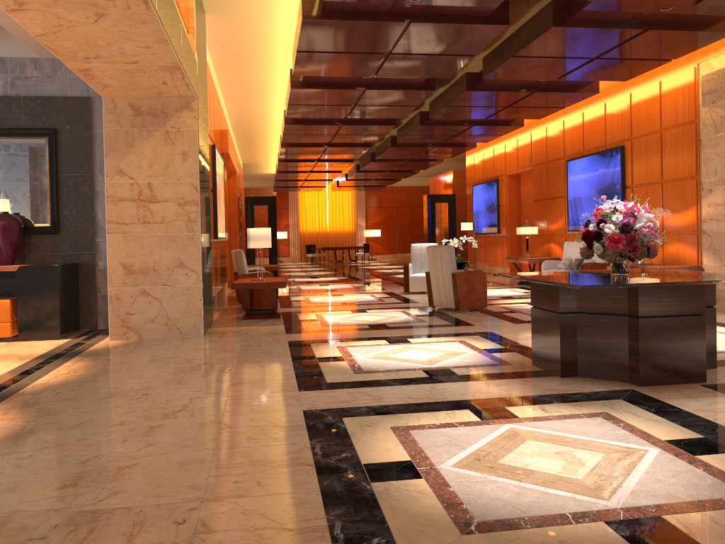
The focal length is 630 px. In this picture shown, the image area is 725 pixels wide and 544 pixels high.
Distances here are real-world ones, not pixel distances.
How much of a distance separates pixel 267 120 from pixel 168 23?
11.3 m

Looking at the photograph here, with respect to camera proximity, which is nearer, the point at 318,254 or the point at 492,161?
the point at 492,161

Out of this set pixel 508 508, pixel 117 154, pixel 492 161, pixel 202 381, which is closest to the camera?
pixel 508 508

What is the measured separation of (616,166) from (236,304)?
7.01m

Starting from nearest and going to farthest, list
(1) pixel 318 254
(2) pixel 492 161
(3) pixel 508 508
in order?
(3) pixel 508 508 → (2) pixel 492 161 → (1) pixel 318 254

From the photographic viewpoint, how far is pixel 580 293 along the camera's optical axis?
4.76 meters

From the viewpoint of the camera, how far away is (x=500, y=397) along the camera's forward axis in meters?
4.24

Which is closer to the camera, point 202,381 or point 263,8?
point 202,381

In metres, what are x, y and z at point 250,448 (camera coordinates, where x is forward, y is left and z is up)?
(3.30, 0.59, -1.06)

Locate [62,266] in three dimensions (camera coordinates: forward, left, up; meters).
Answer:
(7.38, 3.53, -0.23)

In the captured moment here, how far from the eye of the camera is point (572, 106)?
12.6 m

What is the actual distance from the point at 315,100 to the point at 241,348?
483cm

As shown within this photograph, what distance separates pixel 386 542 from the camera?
2.25 meters

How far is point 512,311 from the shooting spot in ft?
29.5

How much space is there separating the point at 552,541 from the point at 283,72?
10.5m

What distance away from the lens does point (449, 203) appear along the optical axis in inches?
819

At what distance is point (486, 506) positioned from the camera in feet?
8.29

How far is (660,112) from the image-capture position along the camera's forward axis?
32.1 feet

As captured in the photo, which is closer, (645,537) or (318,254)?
(645,537)

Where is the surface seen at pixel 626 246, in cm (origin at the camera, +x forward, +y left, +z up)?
(488, -206, 1)

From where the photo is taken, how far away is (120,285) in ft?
23.2

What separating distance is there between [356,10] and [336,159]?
1161cm

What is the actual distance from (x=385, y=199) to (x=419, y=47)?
82.1ft
